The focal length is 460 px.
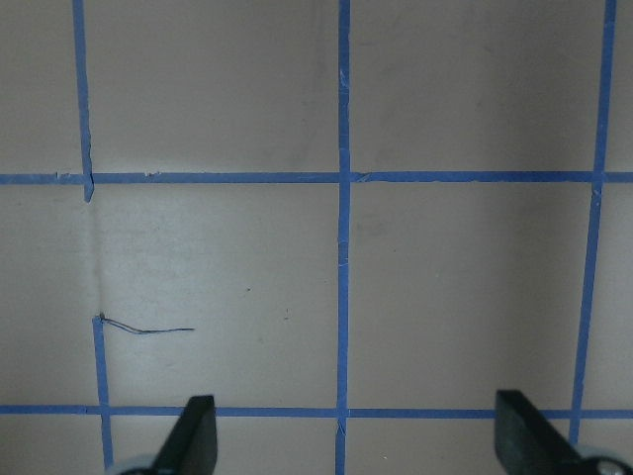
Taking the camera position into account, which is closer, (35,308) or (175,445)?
(175,445)

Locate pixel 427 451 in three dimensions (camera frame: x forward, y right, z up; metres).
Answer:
(0.479, 0.114, -0.223)

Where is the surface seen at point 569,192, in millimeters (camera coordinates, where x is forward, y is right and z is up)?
(435, 237, 43)

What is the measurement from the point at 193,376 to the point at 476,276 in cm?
30.2

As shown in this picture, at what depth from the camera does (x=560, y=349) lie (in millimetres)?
459

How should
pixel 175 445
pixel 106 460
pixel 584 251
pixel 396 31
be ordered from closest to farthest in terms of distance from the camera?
pixel 175 445, pixel 396 31, pixel 584 251, pixel 106 460

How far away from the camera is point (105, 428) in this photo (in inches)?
18.98

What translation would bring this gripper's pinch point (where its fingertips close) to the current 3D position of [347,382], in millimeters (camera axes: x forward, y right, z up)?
(309, 18, -90)

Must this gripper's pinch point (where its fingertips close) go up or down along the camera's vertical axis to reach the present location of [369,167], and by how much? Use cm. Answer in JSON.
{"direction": "up", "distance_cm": 12.4}

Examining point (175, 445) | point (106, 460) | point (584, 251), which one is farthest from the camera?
point (106, 460)

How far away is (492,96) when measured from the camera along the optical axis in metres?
0.423

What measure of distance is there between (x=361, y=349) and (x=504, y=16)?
0.340m

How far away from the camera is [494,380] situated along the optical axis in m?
0.466

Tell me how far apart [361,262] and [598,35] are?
29.8 centimetres

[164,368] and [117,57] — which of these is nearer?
[117,57]

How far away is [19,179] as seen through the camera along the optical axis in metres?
0.444

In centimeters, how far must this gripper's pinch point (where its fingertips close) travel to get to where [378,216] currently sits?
29.6

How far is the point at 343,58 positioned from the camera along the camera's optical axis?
0.421 metres

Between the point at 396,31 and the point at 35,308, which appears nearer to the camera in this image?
the point at 396,31

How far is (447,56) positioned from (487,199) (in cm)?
13.6

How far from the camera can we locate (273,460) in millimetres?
485

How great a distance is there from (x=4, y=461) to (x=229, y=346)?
28.3 centimetres

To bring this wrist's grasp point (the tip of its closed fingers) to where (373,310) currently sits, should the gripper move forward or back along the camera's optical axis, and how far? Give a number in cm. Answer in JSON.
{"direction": "forward", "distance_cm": 29.7}

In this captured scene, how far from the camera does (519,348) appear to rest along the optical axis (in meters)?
0.460

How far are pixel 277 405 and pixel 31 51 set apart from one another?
0.415 m

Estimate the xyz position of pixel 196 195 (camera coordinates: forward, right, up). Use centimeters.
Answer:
(44.3, -11.8, 4.1)

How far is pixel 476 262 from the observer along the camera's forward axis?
0.448 m
